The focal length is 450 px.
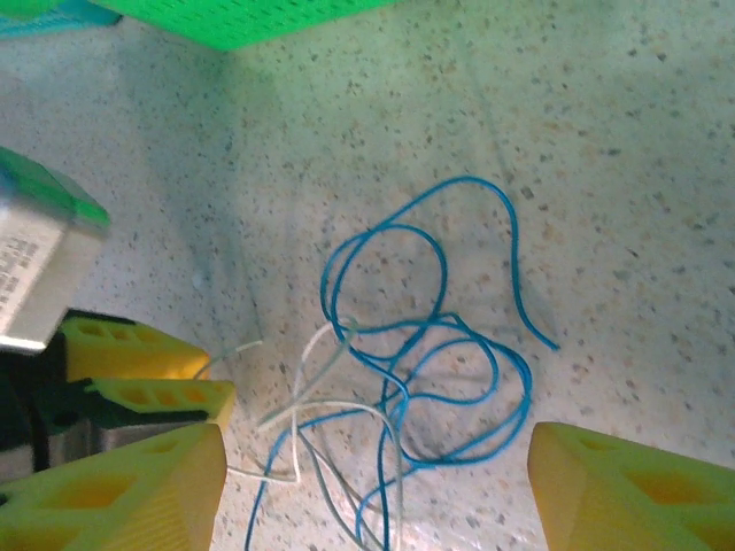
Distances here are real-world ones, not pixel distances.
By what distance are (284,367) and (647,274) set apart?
143 mm

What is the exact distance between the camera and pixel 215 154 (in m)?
0.236

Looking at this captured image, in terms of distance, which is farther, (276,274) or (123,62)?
(123,62)

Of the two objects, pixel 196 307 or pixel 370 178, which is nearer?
pixel 370 178

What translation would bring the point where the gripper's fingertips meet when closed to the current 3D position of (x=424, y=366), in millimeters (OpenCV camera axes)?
(19, -3, 73)

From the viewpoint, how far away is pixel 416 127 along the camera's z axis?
0.177 m

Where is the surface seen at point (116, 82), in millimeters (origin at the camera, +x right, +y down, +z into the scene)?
(-166, -130, 293)

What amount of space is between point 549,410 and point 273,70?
195mm

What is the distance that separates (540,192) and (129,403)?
15.2 centimetres

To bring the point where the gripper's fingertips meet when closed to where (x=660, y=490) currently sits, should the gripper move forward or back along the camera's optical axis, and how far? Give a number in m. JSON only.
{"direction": "back", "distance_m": 0.021}

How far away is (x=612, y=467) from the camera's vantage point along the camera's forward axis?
0.070 meters

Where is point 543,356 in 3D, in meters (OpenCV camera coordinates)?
(0.057, 0.025, 0.145)

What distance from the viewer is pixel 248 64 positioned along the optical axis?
23.0cm

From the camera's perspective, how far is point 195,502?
81 millimetres

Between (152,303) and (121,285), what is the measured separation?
0.110 ft

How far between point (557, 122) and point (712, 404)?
0.097 metres

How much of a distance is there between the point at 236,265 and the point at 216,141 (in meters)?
0.070

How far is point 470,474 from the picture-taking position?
15.3 centimetres

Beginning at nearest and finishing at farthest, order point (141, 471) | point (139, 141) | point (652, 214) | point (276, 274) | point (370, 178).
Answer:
point (141, 471) → point (652, 214) → point (370, 178) → point (276, 274) → point (139, 141)

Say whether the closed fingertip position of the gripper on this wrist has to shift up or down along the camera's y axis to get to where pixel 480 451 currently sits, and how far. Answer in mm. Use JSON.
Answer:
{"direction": "down", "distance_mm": 24}

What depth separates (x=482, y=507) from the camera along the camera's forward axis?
0.150m

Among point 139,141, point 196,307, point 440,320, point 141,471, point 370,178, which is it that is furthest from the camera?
point 139,141

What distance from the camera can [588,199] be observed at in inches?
5.65

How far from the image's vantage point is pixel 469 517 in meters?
0.152

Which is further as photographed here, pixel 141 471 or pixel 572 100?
pixel 572 100

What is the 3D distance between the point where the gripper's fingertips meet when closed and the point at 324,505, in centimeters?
10.6

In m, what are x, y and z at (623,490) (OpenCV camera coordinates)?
(0.036, 0.030, 0.063)
